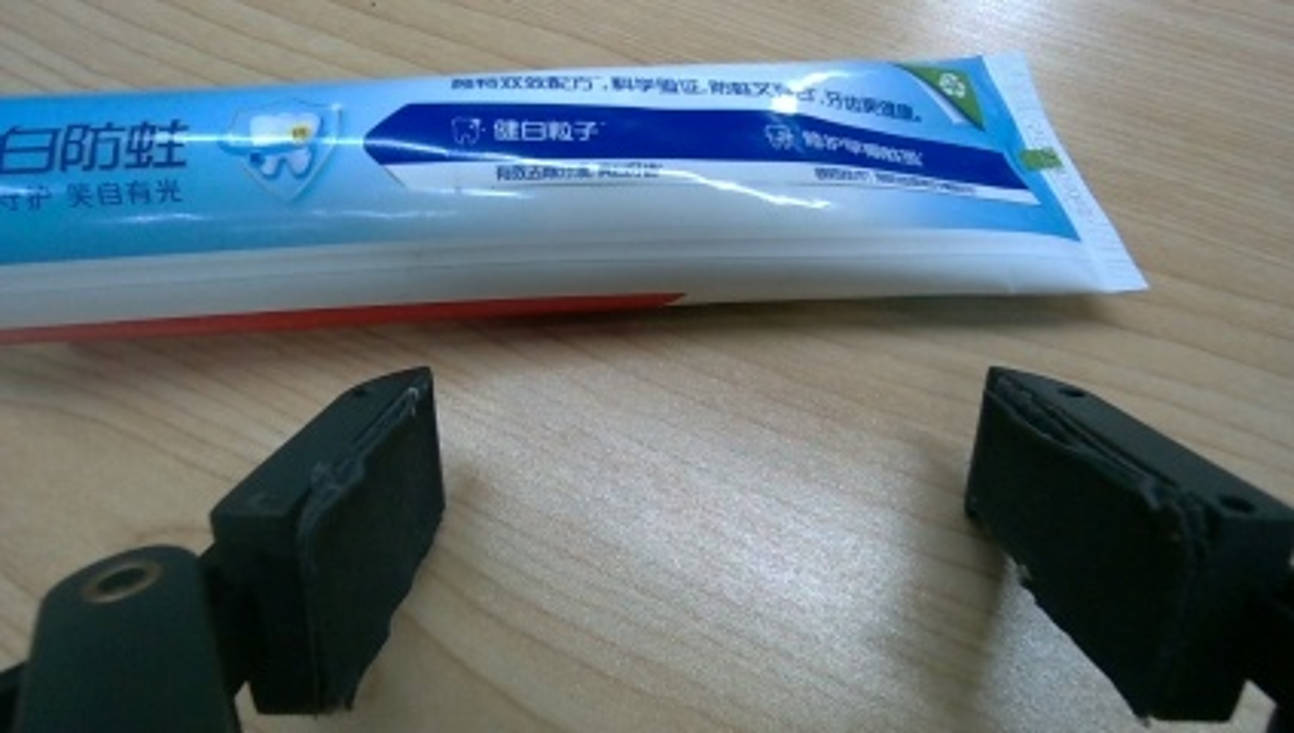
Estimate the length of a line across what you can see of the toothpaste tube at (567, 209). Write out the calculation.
True size ≈ 3.7 cm
Edge pixels: (561, 73), (572, 308)
Apparent size = sqrt((572 - 561)^2 + (308 - 73)^2) = 235 px
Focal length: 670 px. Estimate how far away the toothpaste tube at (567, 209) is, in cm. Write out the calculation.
Distance from the camera = focal length * true size / apparent size = 670 * 3.7 / 235 = 10.5 cm
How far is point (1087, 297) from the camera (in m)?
0.121
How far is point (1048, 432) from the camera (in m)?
0.075
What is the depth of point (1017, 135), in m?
0.126
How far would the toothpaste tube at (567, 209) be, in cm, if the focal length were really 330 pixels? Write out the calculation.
Distance from the camera = focal length * true size / apparent size = 330 * 3.7 / 235 = 5.2 cm
